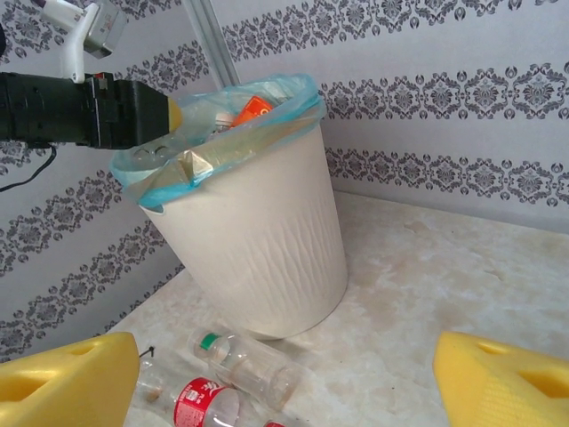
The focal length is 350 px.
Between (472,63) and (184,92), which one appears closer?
(472,63)

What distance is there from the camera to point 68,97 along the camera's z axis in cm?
30.7

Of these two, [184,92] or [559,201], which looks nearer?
[559,201]

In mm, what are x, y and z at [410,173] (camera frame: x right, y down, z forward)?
(227, -78, 630)

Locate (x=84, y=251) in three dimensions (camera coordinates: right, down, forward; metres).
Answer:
(-0.371, 0.063, 0.642)

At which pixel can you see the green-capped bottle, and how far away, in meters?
(249, 363), 0.426 meters

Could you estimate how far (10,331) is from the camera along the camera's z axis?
1.904 ft

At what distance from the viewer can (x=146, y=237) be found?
72.4 centimetres

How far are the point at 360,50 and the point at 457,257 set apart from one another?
1.167ft

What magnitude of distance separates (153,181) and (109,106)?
7.9cm

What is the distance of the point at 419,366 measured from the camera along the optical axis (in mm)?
409

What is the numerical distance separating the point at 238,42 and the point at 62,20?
17.58 inches

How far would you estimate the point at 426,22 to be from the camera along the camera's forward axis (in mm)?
469

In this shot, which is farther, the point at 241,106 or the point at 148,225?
the point at 148,225

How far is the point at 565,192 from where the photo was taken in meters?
0.479

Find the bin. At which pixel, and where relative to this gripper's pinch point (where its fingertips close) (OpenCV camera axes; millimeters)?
(258, 222), offset (-29, -29, 285)

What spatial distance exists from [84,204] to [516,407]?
2.283ft

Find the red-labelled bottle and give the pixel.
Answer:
[197,401]

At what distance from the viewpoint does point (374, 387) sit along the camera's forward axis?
1.326 feet

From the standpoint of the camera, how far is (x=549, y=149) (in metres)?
0.462
